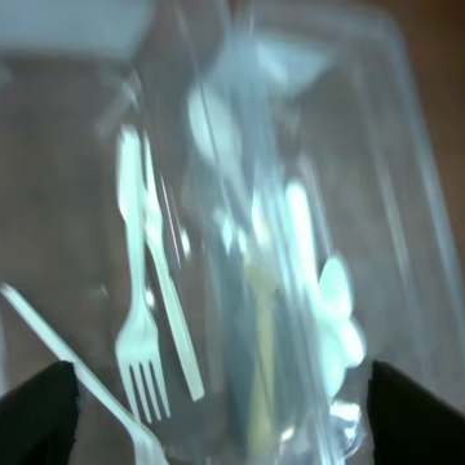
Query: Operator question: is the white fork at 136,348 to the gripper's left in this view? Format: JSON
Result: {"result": true}
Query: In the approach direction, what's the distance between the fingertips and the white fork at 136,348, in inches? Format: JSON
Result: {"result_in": 4.8}
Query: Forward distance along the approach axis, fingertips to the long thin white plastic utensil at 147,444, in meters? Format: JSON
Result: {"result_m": 0.094}
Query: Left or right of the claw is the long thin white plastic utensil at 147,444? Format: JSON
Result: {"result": "left"}
